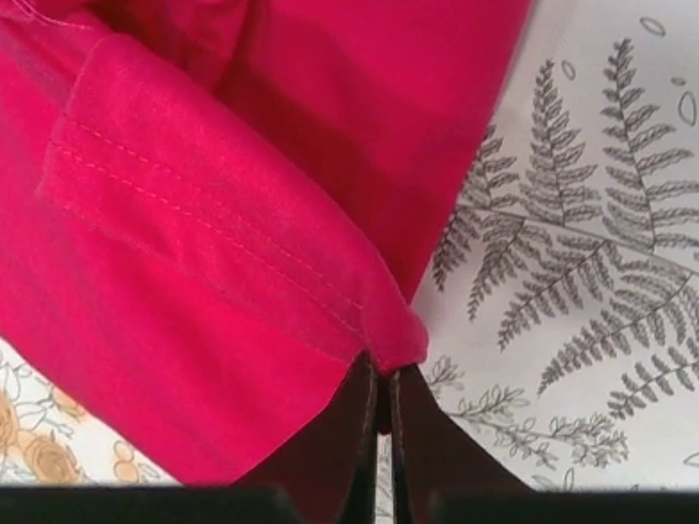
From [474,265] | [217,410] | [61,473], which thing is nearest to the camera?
[474,265]

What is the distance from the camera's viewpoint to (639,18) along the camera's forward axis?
6.80 inches

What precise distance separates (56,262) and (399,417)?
7.65 inches

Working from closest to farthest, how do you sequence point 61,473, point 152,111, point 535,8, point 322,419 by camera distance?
point 322,419
point 152,111
point 535,8
point 61,473

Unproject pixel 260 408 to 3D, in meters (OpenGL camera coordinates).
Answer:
(-0.030, -0.050, -0.239)

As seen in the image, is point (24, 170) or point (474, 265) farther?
point (24, 170)

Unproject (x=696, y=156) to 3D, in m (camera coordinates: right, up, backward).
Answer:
(0.089, 0.027, -0.175)

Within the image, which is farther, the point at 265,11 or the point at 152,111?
the point at 265,11

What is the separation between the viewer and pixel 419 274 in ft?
0.692

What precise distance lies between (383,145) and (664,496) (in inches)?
6.81

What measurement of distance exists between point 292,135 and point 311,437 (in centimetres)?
12.8

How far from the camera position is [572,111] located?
18.5cm

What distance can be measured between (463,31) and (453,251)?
63 mm

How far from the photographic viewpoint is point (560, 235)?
0.195m

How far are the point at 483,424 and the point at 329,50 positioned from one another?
0.123 meters

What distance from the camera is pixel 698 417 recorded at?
0.192 meters

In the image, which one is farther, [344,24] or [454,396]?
[454,396]

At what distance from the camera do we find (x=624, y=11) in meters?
0.174

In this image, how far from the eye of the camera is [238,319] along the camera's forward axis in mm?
233

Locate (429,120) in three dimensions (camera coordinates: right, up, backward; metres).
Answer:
(0.022, 0.039, -0.193)

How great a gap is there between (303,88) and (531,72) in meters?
0.065

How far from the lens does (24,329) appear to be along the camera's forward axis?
0.936 ft

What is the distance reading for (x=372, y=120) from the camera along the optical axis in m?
0.199
